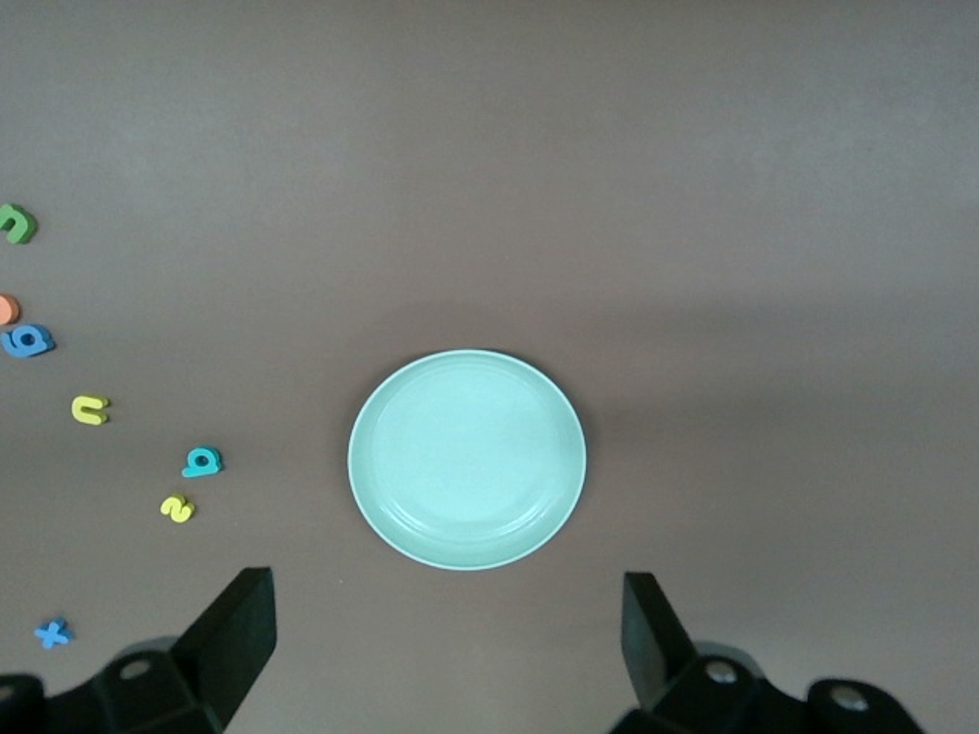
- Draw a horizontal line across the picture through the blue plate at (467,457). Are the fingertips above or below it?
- below
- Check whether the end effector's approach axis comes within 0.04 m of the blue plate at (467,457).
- no
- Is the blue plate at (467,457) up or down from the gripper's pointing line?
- down
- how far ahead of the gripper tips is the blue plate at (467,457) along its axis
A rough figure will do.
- around 0.35 m
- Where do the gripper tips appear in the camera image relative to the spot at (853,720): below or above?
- above
